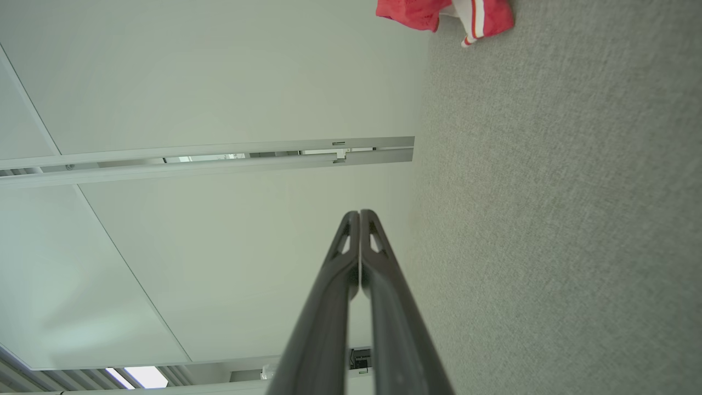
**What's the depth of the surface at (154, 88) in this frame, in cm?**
64.6 cm

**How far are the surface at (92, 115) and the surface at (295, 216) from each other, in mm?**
591 mm

